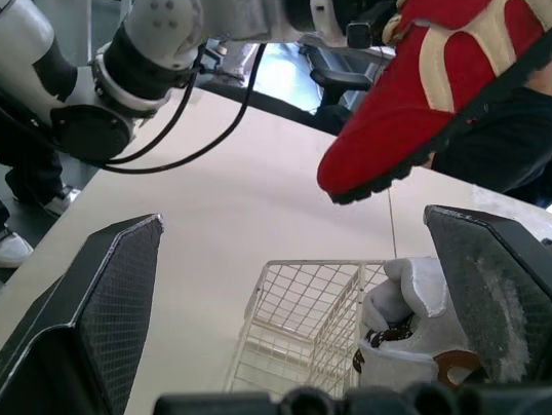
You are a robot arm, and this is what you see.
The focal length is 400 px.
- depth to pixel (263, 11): 25.1 cm
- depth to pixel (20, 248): 107.2 cm
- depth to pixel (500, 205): 69.4 cm
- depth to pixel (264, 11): 25.1 cm
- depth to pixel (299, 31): 25.8 cm
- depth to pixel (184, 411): 4.4 cm
